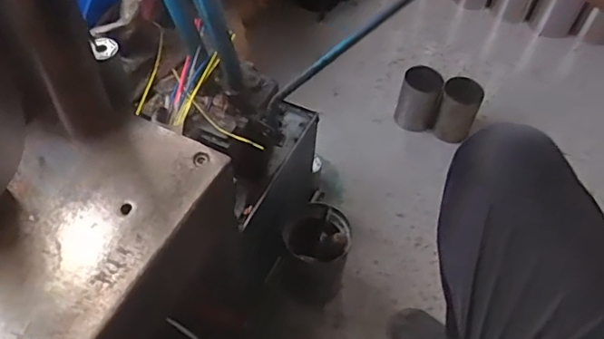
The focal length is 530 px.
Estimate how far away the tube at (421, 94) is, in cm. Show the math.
Opposite edges: (427, 66), (410, 131)
Actual span ≈ 15.8 cm
Span in the image = √((427 − 410)² + (131 − 66)²) = 67 px
Distance from the camera = focal length × actual span / span in the image = 530 × 15.8 / 67 = 125.0 cm
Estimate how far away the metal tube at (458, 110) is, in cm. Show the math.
Opposite edges: (468, 78), (446, 142)
Actual span ≈ 15.5 cm
Span in the image = √((468 − 446)² + (142 − 78)²) = 68 px
Distance from the camera = focal length × actual span / span in the image = 530 × 15.5 / 68 = 120.8 cm
